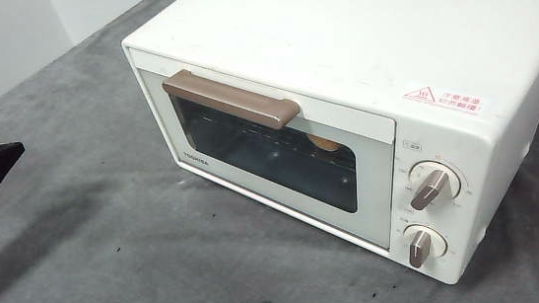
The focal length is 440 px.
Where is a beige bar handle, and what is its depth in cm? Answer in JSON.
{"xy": [269, 112], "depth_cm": 35.1}
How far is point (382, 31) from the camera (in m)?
0.366
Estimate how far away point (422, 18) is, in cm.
36.7
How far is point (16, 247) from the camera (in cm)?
57.5
